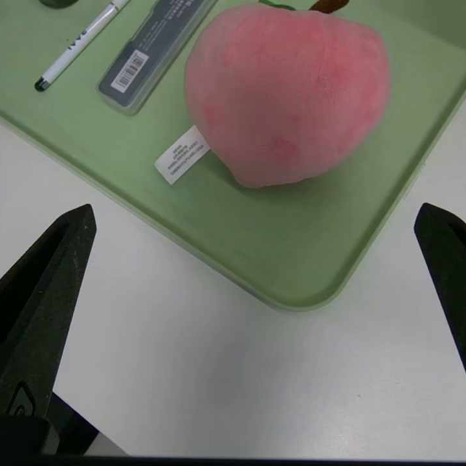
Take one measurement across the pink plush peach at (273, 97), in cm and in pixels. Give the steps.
Real size ≈ 12.0 cm
Edges: (185, 85), (382, 113)
Apparent size = √((382 − 185)² + (113 − 85)²) = 199 px
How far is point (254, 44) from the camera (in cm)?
22.7
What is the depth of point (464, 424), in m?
0.261
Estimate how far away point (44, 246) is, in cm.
9.8
